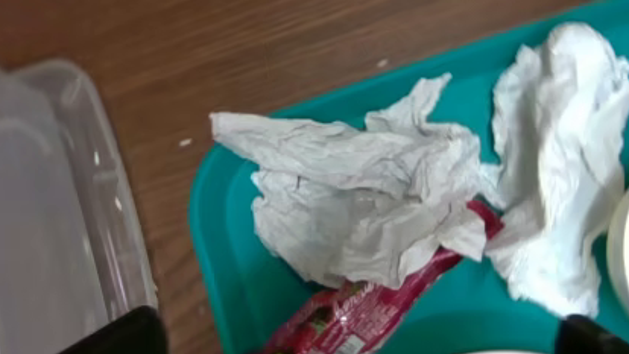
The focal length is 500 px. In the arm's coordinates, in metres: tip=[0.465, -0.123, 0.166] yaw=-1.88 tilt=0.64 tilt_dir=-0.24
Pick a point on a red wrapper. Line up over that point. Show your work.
Red wrapper: at (335, 333)
Spot straight below the gripper: (372, 287)
Error right in the image ≈ -0.016 m
Error up in the image ≈ -0.021 m
Image right, in the arm's axes = (cos(yaw), sin(yaw)) = (cos(-1.88), sin(-1.88)) = (-0.304, -0.953)
Image up, in the arm's axes = (-sin(yaw), cos(yaw)) = (0.953, -0.304)
Move = error right × image right + error up × image up = -0.016 × (-0.304, -0.953) + (-0.021) × (0.953, -0.304) = (-0.015, 0.022) m
Target = tip + move = (0.465, -0.123) + (-0.015, 0.022) = (0.450, -0.101) m
Length of the move = √((-0.015)² + 0.022²) = 0.027 m
Already lined up (within 0.02 m)? 0.027 ≥ 0.02, so no
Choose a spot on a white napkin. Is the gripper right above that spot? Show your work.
White napkin: at (553, 186)
Spot straight below the gripper: (372, 287)
Error right in the image ≈ 0.082 m
Error up in the image ≈ 0.046 m
Image right, in the arm's axes = (cos(yaw), sin(yaw)) = (cos(-1.88), sin(-1.88)) = (-0.304, -0.953)
Image up, in the arm's axes = (-sin(yaw), cos(yaw)) = (0.953, -0.304)
Move = error right × image right + error up × image up = 0.082 × (-0.304, -0.953) + 0.046 × (0.953, -0.304) = (0.019, -0.092) m
Target = tip + move = (0.465, -0.123) + (0.019, -0.092) = (0.484, -0.215) m
Length of the move = √(0.019² + (-0.092)²) = 0.094 m
Lined up (within 0.02 m)? 0.094 ≥ 0.02, so no
